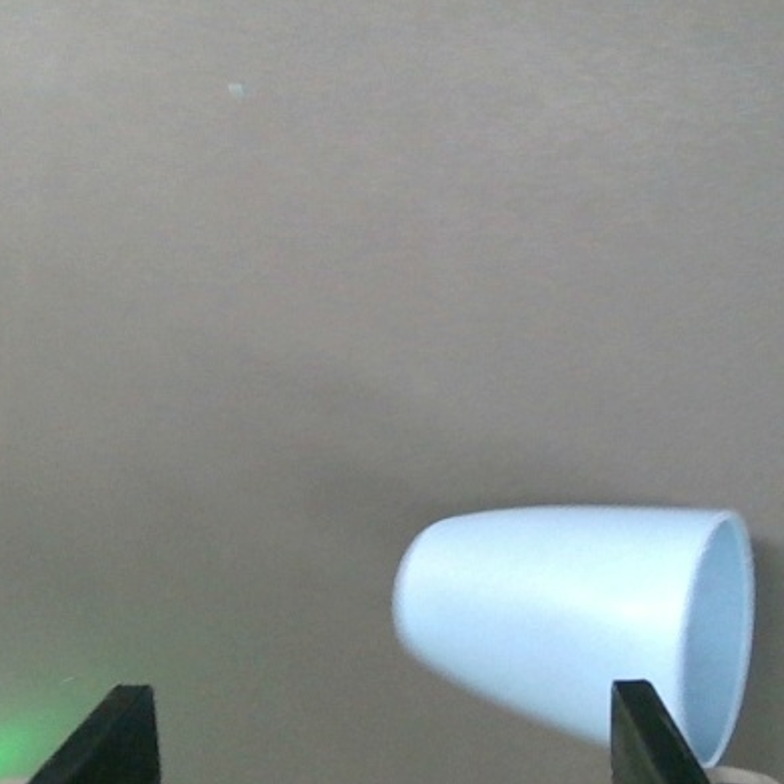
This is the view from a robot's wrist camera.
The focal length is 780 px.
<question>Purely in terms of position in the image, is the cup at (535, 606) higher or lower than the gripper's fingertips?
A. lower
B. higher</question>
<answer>B.</answer>
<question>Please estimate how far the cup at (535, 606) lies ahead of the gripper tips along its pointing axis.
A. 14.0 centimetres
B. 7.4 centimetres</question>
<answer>B.</answer>
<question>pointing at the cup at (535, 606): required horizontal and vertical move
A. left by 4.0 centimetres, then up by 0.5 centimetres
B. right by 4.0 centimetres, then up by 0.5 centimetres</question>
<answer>B.</answer>
